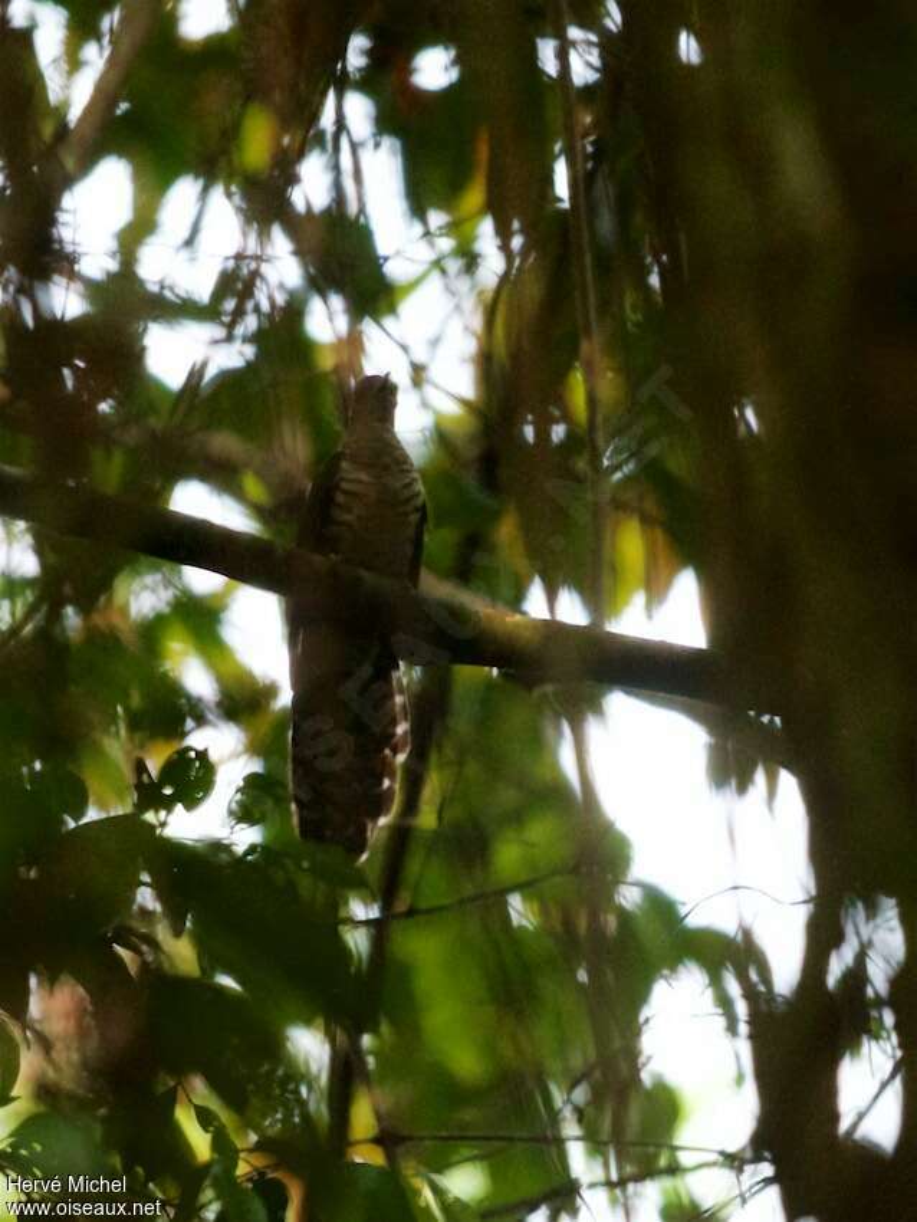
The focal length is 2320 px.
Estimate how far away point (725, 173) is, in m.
0.66
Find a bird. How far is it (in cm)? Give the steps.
Position in the image: (344, 654)
Opposite edges: (339, 844), (374, 378)
Size in pixels = sqrt((374 - 339)^2 + (844 - 378)^2) = 467 px
True size ≈ 30.0 cm
Depth = focal length * true size / size in pixels = 2320 * 30.0 / 467 = 149.0 cm
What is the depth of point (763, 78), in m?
0.67
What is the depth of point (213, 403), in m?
0.82
